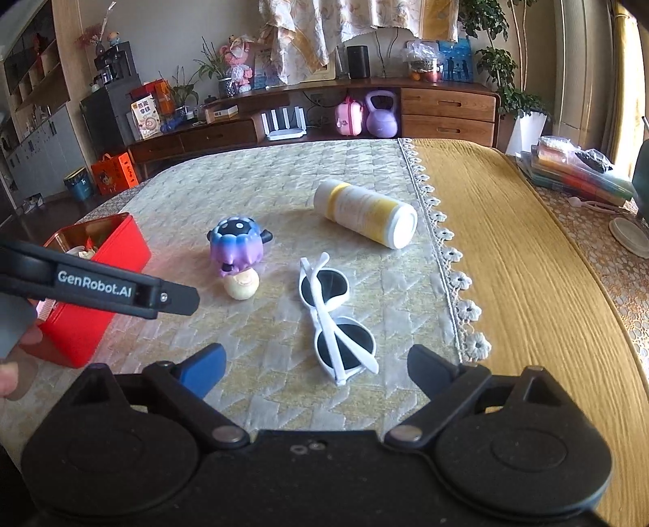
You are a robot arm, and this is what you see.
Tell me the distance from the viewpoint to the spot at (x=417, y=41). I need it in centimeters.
120.1 centimeters.

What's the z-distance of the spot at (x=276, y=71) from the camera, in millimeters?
1532 millimeters.

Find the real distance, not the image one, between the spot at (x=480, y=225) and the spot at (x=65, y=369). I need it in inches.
18.4 inches.

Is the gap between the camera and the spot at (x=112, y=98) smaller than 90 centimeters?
No.

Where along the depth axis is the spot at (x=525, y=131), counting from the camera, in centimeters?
115.6 centimeters.

